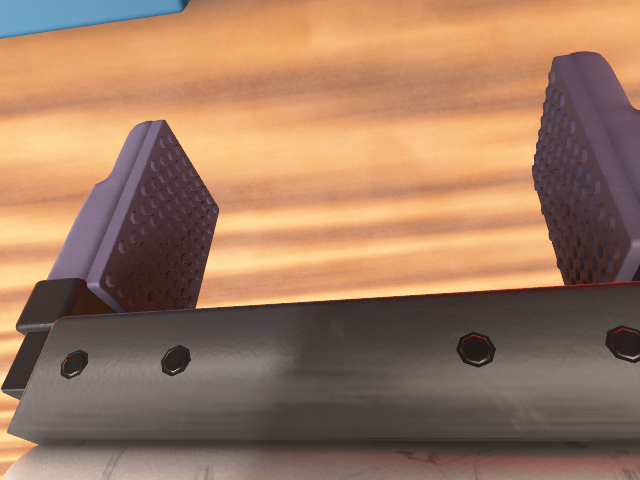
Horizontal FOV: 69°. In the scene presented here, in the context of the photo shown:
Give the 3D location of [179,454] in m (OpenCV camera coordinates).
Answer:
(-0.019, 0.029, 0.062)

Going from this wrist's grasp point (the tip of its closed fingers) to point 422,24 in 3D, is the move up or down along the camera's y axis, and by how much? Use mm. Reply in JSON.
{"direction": "up", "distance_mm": 67}

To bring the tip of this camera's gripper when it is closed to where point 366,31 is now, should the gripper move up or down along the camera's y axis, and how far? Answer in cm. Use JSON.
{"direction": "up", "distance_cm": 6.4}

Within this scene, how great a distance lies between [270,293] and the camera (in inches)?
11.88

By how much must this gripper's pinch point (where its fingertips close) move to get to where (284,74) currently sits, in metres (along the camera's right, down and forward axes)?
(-0.026, -0.049, 0.083)

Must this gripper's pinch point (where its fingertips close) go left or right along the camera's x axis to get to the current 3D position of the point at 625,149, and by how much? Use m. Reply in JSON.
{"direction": "right", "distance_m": 0.044}

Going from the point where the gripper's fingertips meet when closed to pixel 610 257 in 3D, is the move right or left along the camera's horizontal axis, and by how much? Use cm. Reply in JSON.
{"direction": "right", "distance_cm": 4.1}

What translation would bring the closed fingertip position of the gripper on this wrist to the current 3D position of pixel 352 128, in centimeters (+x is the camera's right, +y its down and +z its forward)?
(0.7, -2.9, 10.1)

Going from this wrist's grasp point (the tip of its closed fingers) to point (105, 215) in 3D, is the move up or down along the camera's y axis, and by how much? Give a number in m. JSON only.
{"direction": "down", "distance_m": 0.020}

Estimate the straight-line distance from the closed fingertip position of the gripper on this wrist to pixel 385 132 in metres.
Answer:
0.11

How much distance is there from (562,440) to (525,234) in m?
0.24

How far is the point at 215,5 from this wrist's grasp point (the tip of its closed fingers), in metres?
0.11

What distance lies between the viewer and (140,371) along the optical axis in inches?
2.78

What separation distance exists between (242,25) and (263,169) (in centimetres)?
7.1

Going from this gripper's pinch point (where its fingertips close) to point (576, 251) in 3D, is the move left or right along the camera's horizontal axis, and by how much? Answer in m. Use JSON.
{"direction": "right", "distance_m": 0.045}

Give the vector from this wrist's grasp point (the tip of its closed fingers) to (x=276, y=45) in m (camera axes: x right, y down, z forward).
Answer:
(-0.028, -0.059, 0.075)

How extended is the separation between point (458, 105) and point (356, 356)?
18.9cm

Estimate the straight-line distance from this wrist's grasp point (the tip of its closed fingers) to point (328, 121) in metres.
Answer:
0.10

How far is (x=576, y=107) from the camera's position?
0.304ft

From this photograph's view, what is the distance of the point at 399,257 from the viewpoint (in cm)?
28.5
